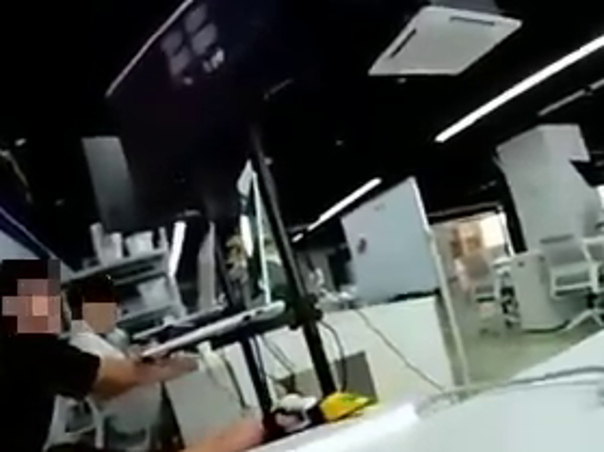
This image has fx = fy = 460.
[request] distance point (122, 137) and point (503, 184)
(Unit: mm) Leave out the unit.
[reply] 5307
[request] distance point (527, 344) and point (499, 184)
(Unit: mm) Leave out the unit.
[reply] 2530
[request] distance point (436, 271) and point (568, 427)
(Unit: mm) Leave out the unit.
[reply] 2108
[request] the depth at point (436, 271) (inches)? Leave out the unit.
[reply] 90.9
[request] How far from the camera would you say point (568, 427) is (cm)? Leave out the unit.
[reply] 26.5
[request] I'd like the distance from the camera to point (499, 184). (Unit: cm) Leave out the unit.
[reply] 548.9
